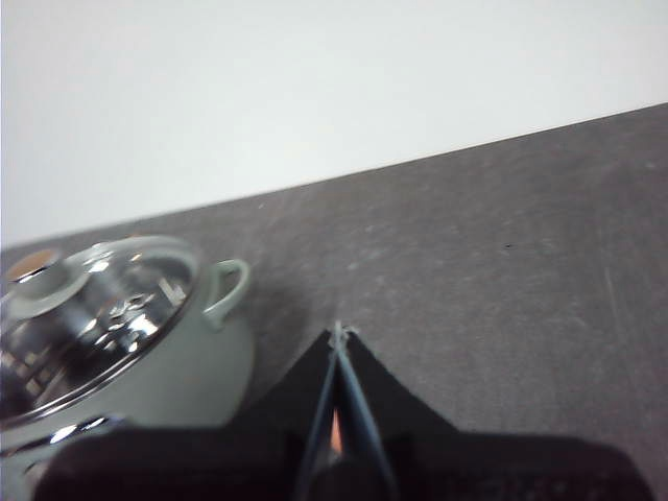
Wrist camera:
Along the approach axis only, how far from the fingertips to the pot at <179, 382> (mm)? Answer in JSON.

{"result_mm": 187}

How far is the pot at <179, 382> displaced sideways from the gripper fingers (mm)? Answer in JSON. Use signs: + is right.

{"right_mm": -125}

